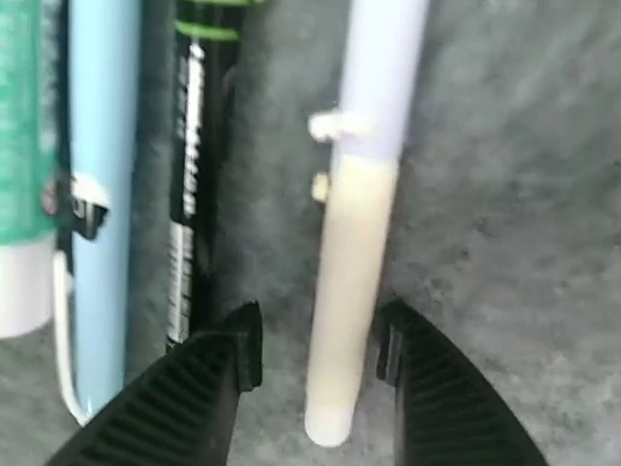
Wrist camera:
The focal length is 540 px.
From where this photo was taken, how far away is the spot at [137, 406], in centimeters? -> 9 centimeters
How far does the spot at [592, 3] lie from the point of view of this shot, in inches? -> 4 inches
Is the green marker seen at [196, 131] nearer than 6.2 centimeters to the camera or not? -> no
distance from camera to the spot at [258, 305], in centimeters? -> 12 centimeters
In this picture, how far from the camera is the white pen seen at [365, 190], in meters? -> 0.10 meters
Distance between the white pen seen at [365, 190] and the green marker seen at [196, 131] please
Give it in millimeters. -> 33 millimeters
